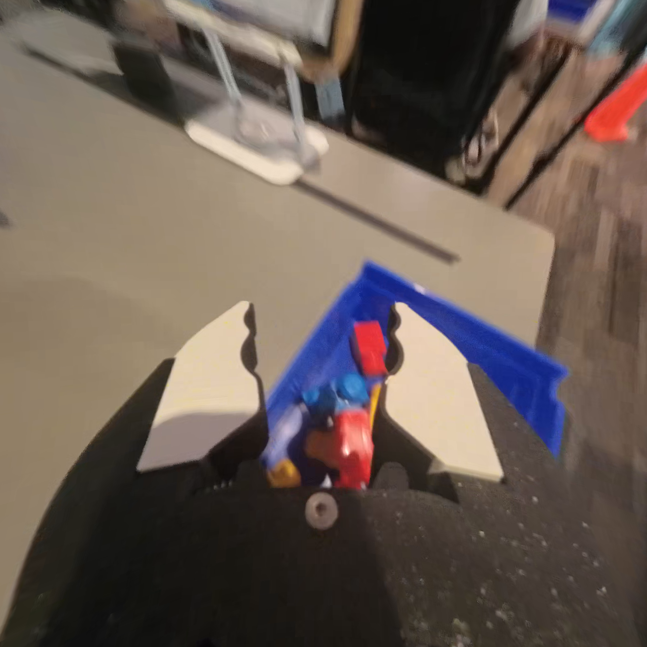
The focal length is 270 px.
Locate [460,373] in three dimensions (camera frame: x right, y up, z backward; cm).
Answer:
(4.3, -1.6, -8.5)

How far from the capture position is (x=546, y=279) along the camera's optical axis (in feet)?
1.42

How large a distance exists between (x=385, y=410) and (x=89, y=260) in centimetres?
45.1

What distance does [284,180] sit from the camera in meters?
0.47

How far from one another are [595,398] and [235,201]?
5.184 feet

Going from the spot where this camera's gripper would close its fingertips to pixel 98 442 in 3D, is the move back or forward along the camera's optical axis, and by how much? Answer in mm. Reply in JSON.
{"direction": "back", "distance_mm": 80}

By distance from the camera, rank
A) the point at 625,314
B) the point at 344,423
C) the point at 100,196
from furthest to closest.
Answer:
the point at 625,314, the point at 100,196, the point at 344,423

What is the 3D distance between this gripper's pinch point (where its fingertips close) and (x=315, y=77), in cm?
36.9

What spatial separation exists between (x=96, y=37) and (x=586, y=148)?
9.775 feet

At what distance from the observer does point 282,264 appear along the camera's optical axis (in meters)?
0.39

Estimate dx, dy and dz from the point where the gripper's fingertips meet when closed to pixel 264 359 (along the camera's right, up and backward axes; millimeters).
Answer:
(-71, -53, -184)

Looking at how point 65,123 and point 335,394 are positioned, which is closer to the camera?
point 335,394

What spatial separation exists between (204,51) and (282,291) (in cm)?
271.4

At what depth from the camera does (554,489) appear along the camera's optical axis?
2.24 inches

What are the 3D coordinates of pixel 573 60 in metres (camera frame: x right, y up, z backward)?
(2.542, 2.679, -2.762)

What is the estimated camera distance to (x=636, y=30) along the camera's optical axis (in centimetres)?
62.7

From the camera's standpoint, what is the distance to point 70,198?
404 millimetres

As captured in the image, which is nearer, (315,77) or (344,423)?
(344,423)

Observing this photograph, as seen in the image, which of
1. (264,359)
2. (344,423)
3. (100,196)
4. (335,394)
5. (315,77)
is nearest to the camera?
(344,423)

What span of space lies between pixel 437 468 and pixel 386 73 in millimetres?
1360

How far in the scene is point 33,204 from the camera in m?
0.39

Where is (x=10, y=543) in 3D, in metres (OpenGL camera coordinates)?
(-0.268, -0.188, -0.232)

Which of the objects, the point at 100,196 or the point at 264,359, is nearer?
the point at 264,359

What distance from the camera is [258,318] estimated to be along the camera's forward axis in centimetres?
35.1

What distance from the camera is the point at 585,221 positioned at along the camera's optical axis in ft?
5.49

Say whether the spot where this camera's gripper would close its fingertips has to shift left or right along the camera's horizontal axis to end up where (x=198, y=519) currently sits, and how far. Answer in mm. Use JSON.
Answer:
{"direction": "left", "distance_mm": 22}

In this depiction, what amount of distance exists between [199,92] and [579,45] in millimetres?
1322
